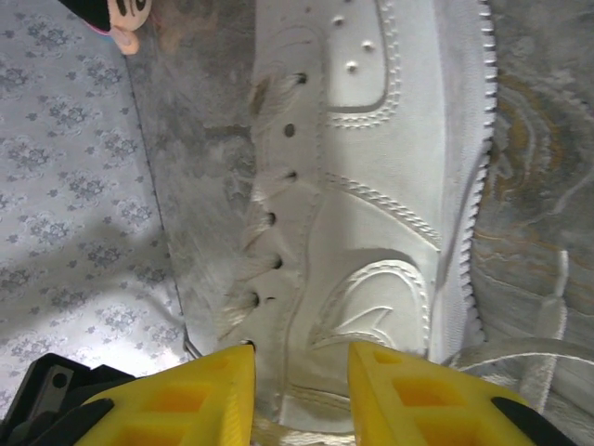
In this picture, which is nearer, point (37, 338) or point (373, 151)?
point (373, 151)

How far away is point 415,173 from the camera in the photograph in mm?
105

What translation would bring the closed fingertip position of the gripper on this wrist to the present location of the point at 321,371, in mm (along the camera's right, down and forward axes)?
(5, 5, 7)

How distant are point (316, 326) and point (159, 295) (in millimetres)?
628

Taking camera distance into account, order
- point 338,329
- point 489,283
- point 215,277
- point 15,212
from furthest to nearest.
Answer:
1. point 15,212
2. point 215,277
3. point 489,283
4. point 338,329

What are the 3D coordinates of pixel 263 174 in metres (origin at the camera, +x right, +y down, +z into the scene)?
(-0.011, -0.015, 0.110)

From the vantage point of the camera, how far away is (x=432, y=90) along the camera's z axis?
104mm

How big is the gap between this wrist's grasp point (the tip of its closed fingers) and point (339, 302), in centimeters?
1.9

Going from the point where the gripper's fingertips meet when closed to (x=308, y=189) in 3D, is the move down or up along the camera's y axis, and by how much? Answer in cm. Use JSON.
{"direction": "up", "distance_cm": 4.5}

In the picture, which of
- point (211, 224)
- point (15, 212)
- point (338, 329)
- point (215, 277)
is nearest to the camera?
point (338, 329)

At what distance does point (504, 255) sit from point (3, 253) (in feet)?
2.142

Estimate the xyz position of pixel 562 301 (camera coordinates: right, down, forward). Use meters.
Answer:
(0.088, 0.026, 0.120)

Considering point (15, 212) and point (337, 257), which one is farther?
point (15, 212)

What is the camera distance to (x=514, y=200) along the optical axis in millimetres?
125

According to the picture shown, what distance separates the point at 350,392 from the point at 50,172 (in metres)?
0.627

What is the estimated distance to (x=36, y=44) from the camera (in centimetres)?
54.0

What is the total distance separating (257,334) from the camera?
0.105 m

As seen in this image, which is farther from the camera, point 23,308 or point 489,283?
point 23,308

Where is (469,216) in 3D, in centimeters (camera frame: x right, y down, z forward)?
(6.4, -0.2, 13.5)

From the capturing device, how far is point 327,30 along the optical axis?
9.6cm

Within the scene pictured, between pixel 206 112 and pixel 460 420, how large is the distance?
0.330 m

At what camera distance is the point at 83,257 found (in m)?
0.592

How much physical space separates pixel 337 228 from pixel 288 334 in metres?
0.033

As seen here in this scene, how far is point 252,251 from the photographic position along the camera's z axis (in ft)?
0.365

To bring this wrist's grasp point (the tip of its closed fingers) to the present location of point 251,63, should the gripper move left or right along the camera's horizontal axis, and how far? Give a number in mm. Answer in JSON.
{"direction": "left", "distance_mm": 33}

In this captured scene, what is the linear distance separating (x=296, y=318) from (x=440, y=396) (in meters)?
0.043

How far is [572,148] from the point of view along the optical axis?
0.354 ft
